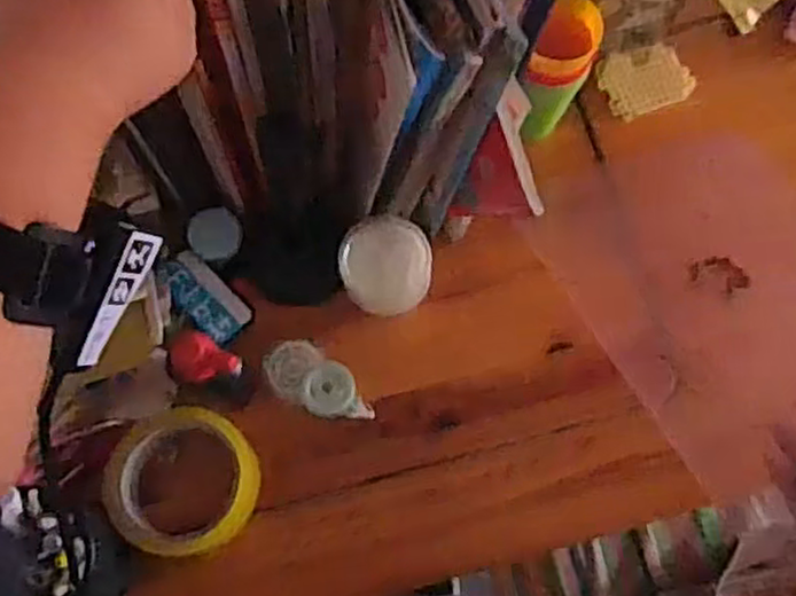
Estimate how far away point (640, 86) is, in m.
0.68
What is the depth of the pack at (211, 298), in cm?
62.2
